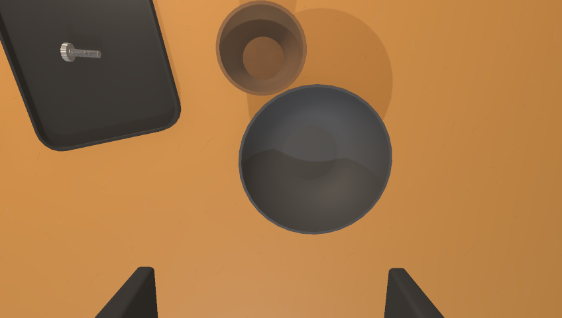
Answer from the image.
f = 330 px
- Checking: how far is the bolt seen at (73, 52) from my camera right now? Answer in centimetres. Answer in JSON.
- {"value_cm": 35.9}
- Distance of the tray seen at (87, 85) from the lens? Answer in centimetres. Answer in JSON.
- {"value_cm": 38.0}
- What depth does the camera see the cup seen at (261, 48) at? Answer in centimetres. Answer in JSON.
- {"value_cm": 37.6}
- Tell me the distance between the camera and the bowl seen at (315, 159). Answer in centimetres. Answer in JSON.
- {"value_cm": 40.8}
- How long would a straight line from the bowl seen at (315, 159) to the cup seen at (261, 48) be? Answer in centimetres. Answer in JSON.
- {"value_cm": 14.4}
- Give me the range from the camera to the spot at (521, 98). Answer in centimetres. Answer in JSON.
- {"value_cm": 40.4}
